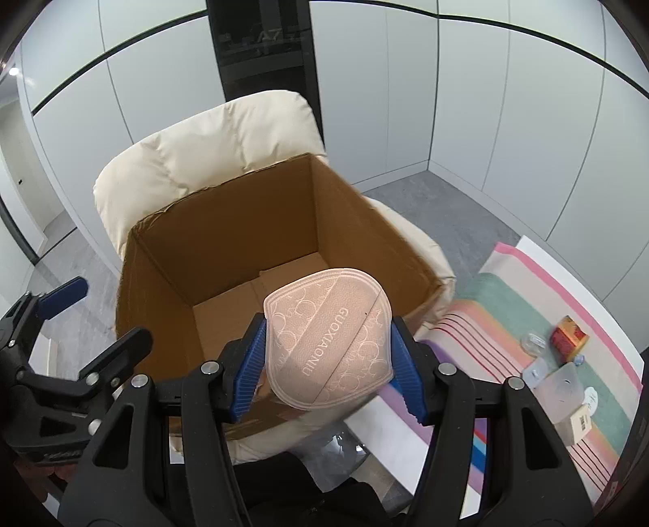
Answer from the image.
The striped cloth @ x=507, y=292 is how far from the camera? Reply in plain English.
Its depth is about 359 millimeters.

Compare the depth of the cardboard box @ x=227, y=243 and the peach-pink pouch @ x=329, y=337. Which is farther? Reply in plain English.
It's the cardboard box.

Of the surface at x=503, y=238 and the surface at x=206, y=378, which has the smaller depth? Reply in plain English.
The surface at x=206, y=378 is nearer.

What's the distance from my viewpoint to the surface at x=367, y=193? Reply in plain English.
The depth is 1367 millimeters.

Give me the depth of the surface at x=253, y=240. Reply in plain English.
407 millimeters, roughly.

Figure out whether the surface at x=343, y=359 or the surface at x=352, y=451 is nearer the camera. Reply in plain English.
It's the surface at x=343, y=359.

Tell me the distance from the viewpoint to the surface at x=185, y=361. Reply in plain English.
Its depth is about 299 millimeters.

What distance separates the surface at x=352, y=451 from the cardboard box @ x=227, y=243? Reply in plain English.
approx 658 millimeters

